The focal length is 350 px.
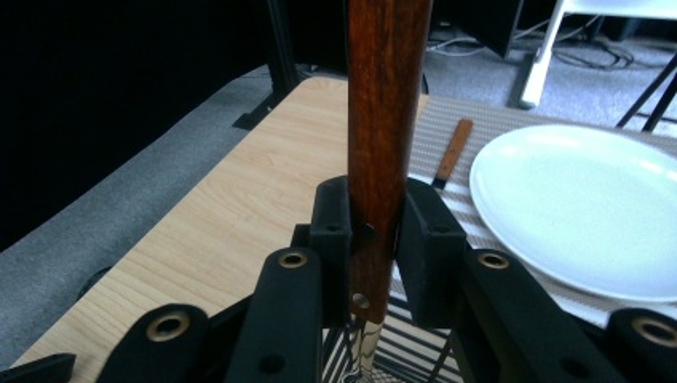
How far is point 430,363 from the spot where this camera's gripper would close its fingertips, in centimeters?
16.7

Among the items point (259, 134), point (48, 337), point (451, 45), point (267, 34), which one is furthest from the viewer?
point (451, 45)

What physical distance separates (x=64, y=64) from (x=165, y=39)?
1.005 feet

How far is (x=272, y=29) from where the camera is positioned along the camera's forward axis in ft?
4.192

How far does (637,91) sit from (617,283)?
5.356ft

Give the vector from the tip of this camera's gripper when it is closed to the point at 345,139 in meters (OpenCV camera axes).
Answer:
(0.000, -0.069, 0.306)

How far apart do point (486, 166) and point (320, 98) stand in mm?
249

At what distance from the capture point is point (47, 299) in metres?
1.018

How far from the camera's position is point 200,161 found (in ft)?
4.538

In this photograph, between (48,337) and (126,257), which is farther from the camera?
(126,257)

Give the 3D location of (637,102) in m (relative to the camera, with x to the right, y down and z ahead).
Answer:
(0.938, -0.276, 1.078)

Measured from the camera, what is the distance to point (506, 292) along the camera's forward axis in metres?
0.061

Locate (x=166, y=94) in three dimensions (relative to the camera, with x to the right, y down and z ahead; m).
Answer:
(-0.584, -0.329, 1.179)

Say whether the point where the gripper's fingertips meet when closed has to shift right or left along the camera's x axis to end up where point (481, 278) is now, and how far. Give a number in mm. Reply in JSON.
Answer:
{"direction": "right", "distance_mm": 18}

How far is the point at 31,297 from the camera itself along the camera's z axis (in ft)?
3.365

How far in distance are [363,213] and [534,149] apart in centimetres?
34.5

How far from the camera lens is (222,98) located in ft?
5.610

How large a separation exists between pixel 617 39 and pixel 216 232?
2160 mm

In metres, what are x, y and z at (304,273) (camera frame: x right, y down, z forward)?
(-0.006, 0.016, 0.066)

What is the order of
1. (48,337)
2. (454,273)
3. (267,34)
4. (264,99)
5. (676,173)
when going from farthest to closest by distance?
(264,99), (267,34), (676,173), (48,337), (454,273)

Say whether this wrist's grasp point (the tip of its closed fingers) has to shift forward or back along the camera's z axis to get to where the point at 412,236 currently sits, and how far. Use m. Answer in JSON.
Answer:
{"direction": "back", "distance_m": 0.030}

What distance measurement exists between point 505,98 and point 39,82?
161.2cm

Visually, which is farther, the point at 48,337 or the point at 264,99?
the point at 264,99

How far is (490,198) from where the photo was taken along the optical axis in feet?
1.041

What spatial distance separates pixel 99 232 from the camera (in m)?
1.173

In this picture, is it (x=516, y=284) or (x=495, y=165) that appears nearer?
(x=516, y=284)

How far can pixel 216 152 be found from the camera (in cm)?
141.1
